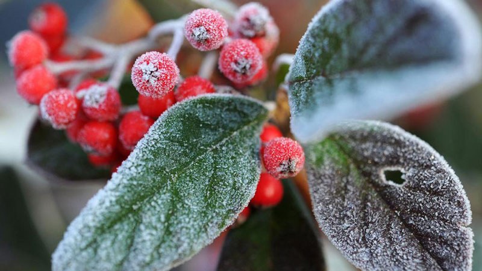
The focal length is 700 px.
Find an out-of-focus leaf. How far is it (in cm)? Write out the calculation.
Position in the image: (59, 156)
Edges: (28, 138), (105, 179)
Size in pixels = sqrt((105 - 28)^2 + (179 - 138)^2) = 87 px
True size ≈ 1.5 cm
Distance = focal length * true size / size in pixels = 700 * 1.5 / 87 = 12.1 cm
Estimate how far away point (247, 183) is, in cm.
8.7
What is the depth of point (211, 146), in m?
0.089
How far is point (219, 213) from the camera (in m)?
0.084
